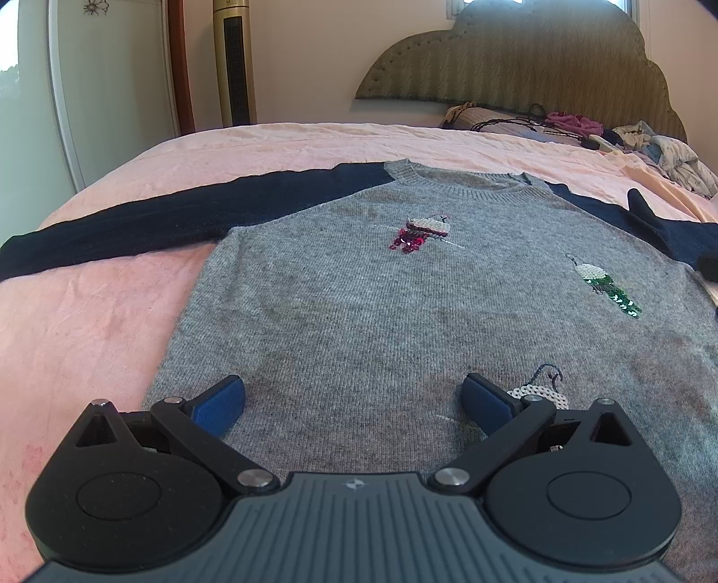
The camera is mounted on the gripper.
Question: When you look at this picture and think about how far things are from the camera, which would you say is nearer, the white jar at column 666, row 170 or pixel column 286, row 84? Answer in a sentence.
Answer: I don't see a white jar.

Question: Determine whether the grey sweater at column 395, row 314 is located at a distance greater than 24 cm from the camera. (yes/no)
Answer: no

